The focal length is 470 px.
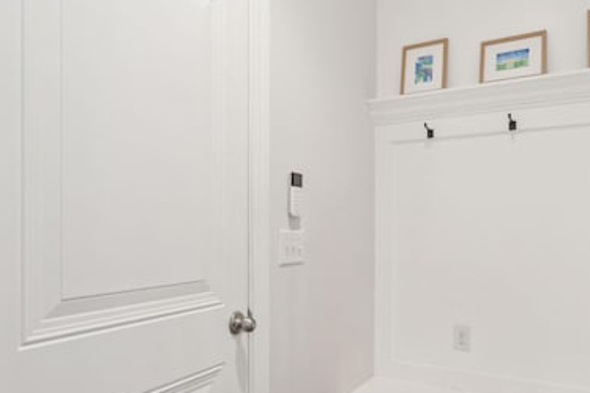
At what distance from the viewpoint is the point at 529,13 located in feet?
6.85

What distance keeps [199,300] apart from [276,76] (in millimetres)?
790

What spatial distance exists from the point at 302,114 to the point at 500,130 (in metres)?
0.95

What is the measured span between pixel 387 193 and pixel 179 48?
1.37 m

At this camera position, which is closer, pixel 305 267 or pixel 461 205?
pixel 305 267

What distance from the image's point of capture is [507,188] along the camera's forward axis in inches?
81.2

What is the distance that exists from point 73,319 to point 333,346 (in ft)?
3.92

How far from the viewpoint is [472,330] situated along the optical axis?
209 centimetres

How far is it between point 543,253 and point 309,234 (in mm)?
1042

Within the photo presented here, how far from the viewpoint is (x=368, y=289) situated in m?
2.28

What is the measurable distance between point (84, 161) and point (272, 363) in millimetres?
897

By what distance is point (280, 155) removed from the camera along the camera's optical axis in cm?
163

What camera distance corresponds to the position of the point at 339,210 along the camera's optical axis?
6.61ft

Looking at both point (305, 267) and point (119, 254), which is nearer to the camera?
point (119, 254)

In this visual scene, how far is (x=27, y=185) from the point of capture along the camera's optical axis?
36.3 inches

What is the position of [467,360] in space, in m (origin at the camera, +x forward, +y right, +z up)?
(2.09, 0.80, -0.76)

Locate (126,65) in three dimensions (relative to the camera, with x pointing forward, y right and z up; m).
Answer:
(1.13, -0.38, 0.30)

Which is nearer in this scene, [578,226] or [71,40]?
[71,40]

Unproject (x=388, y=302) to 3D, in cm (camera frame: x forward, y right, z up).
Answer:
(231, 47, -53)

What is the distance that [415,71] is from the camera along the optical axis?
231 cm

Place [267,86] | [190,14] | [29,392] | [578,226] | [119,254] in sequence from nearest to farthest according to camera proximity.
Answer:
[29,392], [119,254], [190,14], [267,86], [578,226]

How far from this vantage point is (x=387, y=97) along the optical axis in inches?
93.3

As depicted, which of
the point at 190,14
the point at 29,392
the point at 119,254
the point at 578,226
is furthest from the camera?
the point at 578,226
